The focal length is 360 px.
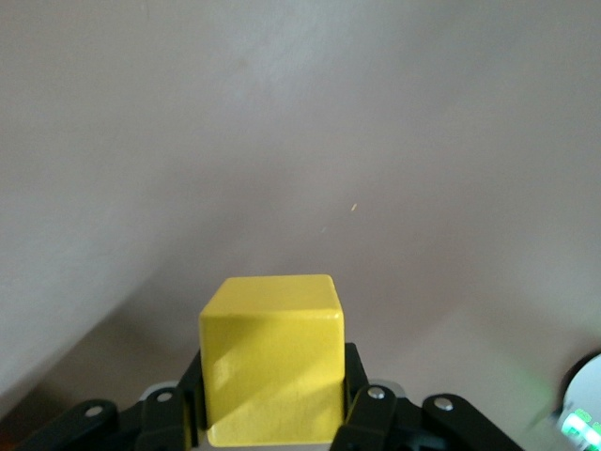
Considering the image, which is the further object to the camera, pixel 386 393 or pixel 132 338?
pixel 132 338

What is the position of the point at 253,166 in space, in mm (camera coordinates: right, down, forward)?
(-55, -67, 404)

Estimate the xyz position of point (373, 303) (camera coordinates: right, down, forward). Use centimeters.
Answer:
(9.2, 9.9, 47.6)

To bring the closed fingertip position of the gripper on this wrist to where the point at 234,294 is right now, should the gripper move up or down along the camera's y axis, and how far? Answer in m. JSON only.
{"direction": "up", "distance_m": 0.033}

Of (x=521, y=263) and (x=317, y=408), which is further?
(x=521, y=263)

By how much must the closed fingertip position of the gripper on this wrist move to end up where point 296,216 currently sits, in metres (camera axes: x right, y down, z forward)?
(0.003, -0.072, 0.264)

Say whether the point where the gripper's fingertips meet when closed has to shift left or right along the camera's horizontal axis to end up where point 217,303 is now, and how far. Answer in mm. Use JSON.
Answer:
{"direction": "left", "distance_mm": 20}

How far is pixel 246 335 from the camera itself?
120mm

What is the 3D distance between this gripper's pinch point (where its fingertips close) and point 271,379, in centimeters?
4.4

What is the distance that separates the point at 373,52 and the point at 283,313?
1.170ft

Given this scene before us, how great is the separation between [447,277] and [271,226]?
245mm

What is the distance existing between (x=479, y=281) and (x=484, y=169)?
6.01 inches

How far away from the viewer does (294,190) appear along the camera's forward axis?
1.374 feet

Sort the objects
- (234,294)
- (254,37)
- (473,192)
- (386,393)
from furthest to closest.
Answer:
(473,192), (254,37), (234,294), (386,393)

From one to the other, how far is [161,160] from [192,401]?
31.8cm

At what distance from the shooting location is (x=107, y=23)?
0.346 metres

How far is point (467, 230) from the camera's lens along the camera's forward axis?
46.8cm

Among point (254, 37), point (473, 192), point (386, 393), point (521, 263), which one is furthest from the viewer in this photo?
point (521, 263)

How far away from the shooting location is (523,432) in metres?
0.588

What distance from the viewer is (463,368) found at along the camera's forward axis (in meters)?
0.530

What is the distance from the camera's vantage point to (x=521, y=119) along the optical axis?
438mm

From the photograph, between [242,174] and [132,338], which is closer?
[242,174]

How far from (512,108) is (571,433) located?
1.673 ft

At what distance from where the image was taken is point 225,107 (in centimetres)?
38.3

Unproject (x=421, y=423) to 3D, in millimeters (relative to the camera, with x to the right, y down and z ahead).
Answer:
(35, 58, 106)

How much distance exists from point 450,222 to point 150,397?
1.391ft

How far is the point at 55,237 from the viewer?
0.391 meters
